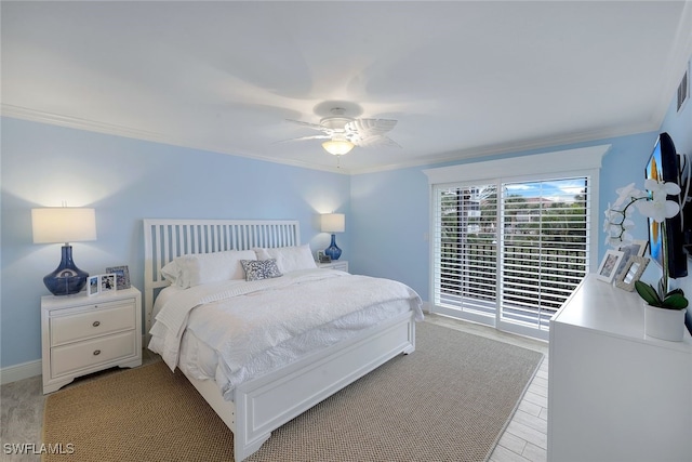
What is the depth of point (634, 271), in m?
1.96
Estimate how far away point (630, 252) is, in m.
2.16
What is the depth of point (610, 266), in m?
2.28
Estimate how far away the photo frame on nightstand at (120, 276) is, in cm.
293.9
